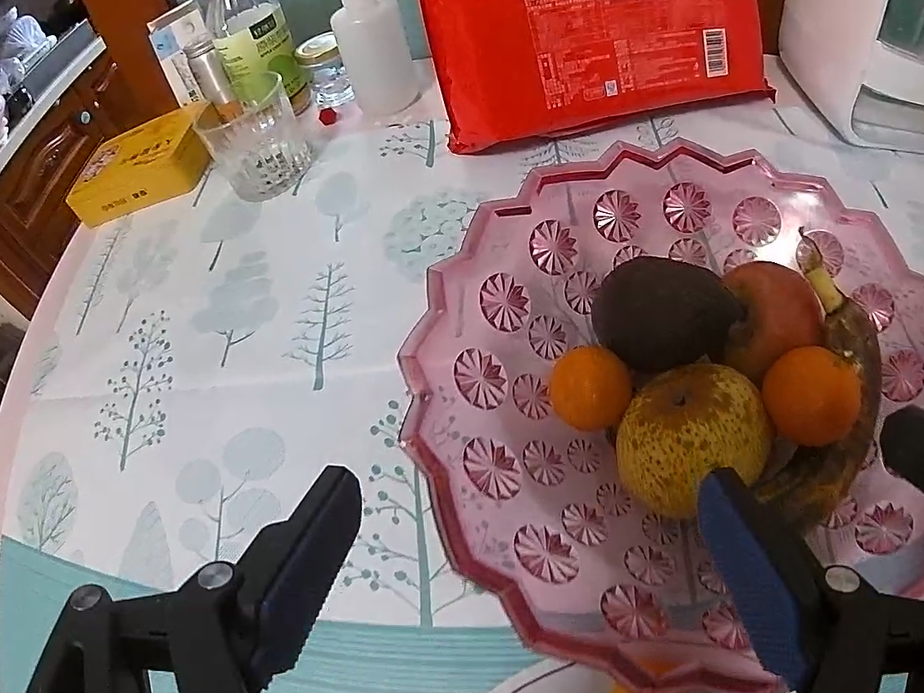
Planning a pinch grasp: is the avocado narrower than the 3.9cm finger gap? No.
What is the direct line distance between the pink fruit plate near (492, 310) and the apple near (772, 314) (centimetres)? 13.4
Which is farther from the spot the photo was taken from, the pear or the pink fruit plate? pink fruit plate
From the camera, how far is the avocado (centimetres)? 21.5
